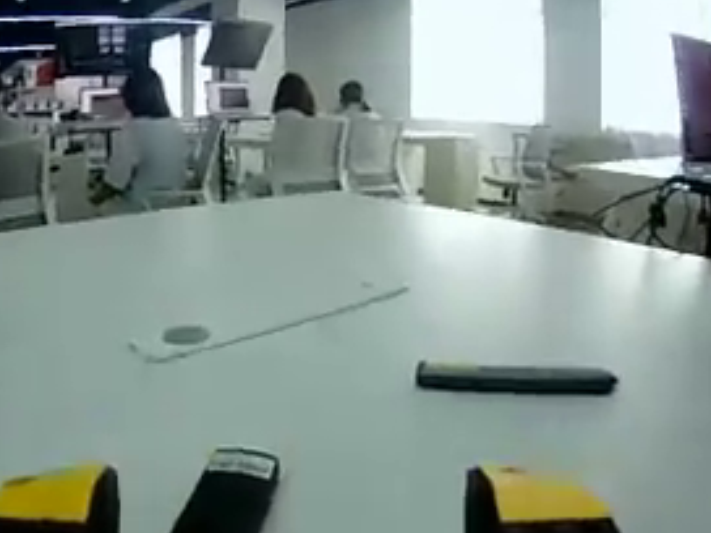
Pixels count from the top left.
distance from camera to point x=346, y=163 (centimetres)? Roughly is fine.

309

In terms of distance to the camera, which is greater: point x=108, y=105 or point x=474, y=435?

point x=108, y=105

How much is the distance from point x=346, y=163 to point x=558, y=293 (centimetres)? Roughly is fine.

259

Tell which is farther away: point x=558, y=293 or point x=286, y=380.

point x=558, y=293

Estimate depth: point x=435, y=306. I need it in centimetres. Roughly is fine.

54

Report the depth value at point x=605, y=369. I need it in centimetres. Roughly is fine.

40

